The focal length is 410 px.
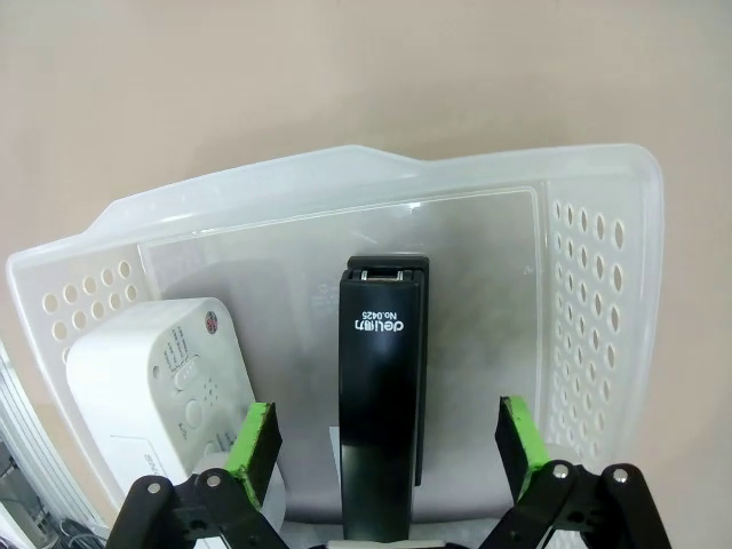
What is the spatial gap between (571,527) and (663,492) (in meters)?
0.176

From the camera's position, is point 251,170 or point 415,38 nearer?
point 251,170

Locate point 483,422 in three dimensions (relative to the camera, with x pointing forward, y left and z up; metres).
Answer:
(0.188, -0.057, -0.067)

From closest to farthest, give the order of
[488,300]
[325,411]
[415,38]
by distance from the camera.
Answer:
[415,38] → [488,300] → [325,411]

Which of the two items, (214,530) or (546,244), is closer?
(214,530)

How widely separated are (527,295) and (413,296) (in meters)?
0.062

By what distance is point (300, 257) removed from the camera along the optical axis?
176mm

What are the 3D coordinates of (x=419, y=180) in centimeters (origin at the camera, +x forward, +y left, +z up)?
(9.0, -1.2, 2.3)

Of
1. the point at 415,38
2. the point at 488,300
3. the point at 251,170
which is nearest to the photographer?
the point at 251,170

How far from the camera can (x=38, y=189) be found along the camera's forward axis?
19.0 centimetres

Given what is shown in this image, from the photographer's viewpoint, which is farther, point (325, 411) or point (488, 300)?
point (325, 411)

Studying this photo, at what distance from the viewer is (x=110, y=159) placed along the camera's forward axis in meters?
0.177

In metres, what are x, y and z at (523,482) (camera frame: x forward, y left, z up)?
(0.109, -0.047, -0.059)

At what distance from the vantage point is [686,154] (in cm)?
13.5

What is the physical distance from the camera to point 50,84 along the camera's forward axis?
16.9cm

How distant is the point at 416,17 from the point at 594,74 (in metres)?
0.075

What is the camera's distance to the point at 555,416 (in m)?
0.166

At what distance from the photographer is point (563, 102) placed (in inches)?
5.52

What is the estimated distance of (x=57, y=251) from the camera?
0.112m

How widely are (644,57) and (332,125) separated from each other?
0.450 ft

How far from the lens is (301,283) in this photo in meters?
0.179

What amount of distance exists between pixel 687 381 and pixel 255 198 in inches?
8.56

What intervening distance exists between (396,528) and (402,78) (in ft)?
0.597
